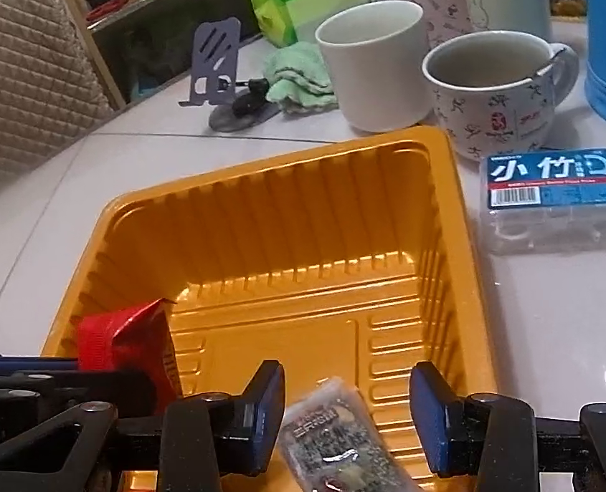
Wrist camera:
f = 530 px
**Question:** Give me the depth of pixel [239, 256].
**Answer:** 13.3 inches

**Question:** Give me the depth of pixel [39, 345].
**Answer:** 14.7 inches

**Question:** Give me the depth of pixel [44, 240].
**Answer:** 19.0 inches

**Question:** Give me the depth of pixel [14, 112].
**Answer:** 42.5 inches

